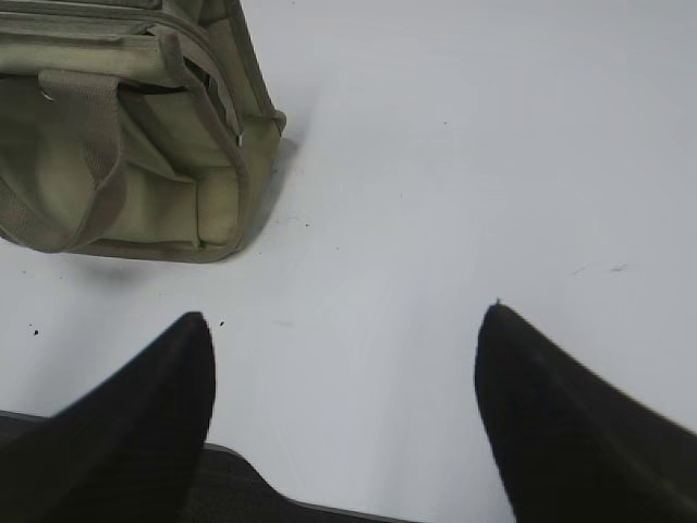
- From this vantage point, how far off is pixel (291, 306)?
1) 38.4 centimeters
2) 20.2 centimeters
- 1) 38.4 centimeters
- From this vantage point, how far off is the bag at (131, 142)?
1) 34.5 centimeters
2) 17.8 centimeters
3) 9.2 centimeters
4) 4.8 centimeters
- 1) 34.5 centimeters
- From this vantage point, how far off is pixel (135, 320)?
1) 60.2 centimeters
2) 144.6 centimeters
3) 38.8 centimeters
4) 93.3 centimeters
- 3) 38.8 centimeters
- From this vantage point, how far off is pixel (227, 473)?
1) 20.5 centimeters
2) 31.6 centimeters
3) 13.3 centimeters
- 2) 31.6 centimeters
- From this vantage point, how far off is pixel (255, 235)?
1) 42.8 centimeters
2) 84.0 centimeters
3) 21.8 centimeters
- 1) 42.8 centimeters
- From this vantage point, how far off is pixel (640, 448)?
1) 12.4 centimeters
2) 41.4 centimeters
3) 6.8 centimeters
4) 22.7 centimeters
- 3) 6.8 centimeters
